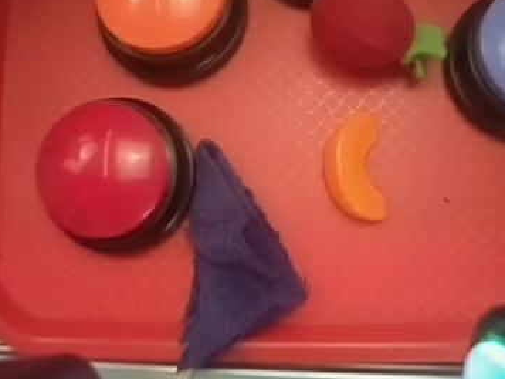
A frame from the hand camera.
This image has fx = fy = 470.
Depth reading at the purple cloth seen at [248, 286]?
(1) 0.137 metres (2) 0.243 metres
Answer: 2
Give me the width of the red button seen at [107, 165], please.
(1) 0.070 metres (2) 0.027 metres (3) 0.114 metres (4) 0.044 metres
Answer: 1
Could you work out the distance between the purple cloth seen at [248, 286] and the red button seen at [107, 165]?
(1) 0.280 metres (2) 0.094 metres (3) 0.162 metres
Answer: 2
